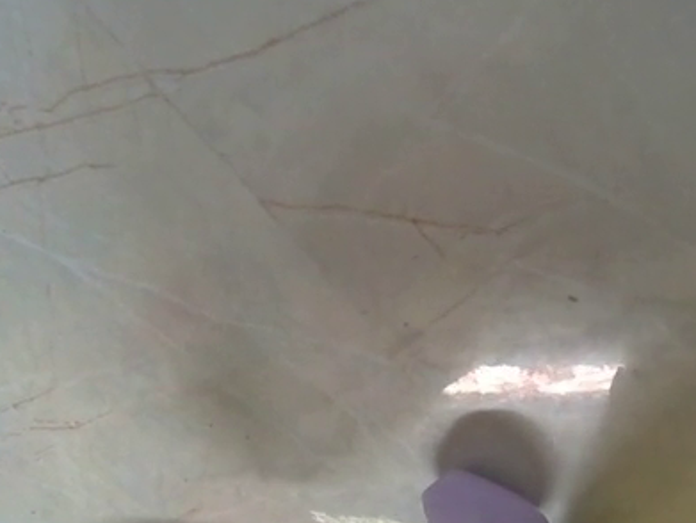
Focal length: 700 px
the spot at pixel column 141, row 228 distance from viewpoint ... 8.8 cm
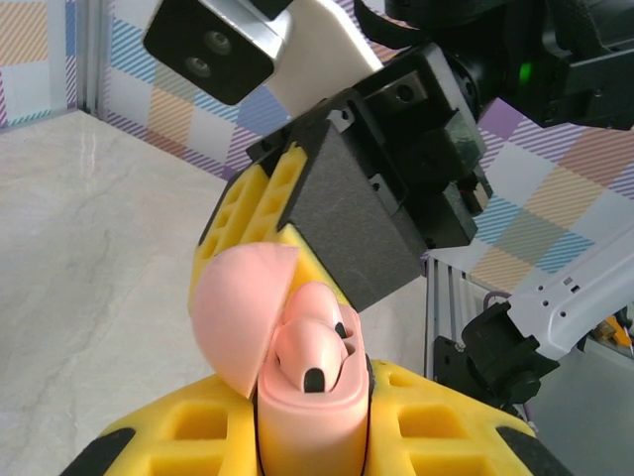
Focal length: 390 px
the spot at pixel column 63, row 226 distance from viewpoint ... 48.8 cm
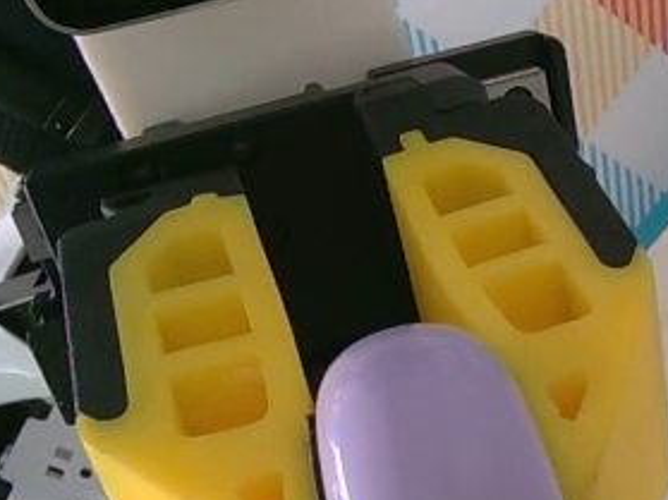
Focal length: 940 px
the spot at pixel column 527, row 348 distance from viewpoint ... 10.4 cm
